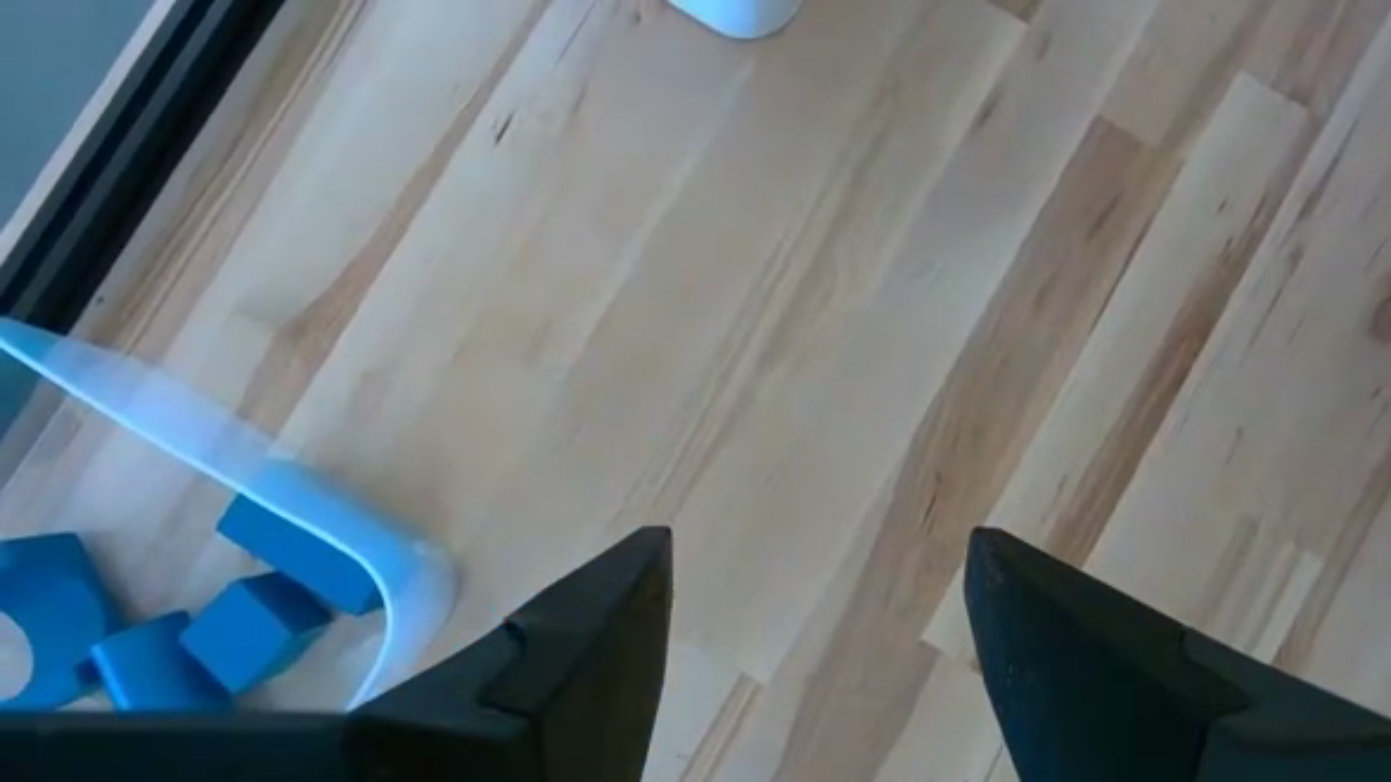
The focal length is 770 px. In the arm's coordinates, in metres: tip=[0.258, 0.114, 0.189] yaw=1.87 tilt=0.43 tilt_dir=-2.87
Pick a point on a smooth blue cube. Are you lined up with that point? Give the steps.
Smooth blue cube: at (278, 543)
Where the gripper would land: (782, 522)
Offset right in the picture ≈ -0.187 m
Offset up in the picture ≈ -0.005 m
Picture right, in the arm's axes = (cos(yaw), sin(yaw)) = (cos(1.87), sin(1.87)) = (-0.295, 0.956)
Picture up, in the arm's axes = (-sin(yaw), cos(yaw)) = (-0.956, -0.295)
Move = offset right × picture right + offset up × picture up = -0.187 × (-0.295, 0.956) + (-0.005) × (-0.956, -0.295) = (0.060, -0.177) m
Target = tip + move = (0.258, 0.114) + (0.060, -0.177) = (0.318, -0.063) m
Distance to move = √(0.060² + (-0.177)²) = 0.187 m
Lined up (within 0.02 m)? 0.187 ≥ 0.02, so no
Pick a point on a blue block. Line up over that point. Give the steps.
Blue block: at (264, 619)
Where the gripper would land: (782, 522)
Offset right in the picture ≈ -0.188 m
Offset up in the picture ≈ -0.032 m
Picture right, in the arm's axes = (cos(yaw), sin(yaw)) = (cos(1.87), sin(1.87)) = (-0.295, 0.956)
Picture up, in the arm's axes = (-sin(yaw), cos(yaw)) = (-0.956, -0.295)
Move = offset right × picture right + offset up × picture up = -0.188 × (-0.295, 0.956) + (-0.032) × (-0.956, -0.295) = (0.086, -0.170) m
Target = tip + move = (0.258, 0.114) + (0.086, -0.170) = (0.344, -0.056) m
Distance to move = √(0.086² + (-0.170)²) = 0.191 m
Lined up already (within 0.02 m)? 0.191 ≥ 0.02, so no
